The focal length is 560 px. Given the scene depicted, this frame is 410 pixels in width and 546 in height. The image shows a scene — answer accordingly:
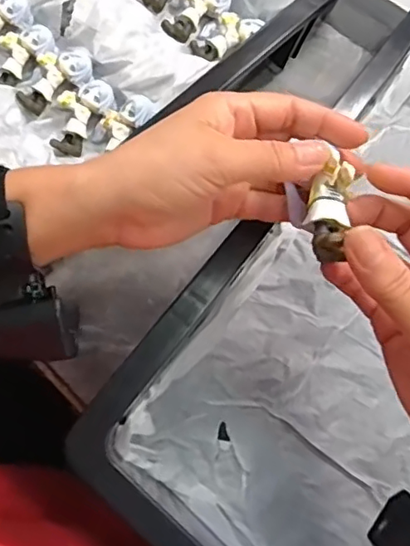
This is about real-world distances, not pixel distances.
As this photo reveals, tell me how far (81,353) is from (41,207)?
0.174 m

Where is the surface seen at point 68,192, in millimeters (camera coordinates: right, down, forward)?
(-62, -37, 245)

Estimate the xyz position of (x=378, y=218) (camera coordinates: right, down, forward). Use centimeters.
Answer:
(8.8, -3.1, 29.9)

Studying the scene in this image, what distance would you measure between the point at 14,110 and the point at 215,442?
26.8 centimetres

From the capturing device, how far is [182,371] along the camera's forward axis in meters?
0.373

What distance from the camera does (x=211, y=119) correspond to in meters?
0.260

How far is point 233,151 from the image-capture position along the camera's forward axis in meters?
0.246

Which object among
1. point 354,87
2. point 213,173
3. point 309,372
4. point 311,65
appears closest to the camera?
point 213,173

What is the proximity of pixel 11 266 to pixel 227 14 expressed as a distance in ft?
0.951

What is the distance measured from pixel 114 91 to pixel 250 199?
0.176 meters

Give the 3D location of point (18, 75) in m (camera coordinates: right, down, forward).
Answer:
(-0.146, -0.155, 0.406)

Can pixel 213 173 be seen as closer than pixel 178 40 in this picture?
Yes

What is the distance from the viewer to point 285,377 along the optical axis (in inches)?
15.94

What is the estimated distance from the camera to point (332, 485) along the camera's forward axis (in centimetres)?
39.3

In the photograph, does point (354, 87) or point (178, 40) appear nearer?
point (354, 87)

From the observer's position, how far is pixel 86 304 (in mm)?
406

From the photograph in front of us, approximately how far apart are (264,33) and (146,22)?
0.115 metres

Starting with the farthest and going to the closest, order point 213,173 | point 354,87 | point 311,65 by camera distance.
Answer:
point 311,65
point 354,87
point 213,173

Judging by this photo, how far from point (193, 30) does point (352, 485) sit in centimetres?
34.3

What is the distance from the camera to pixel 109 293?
40.8 cm

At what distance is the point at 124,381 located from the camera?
307 mm

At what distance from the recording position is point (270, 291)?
0.415 meters
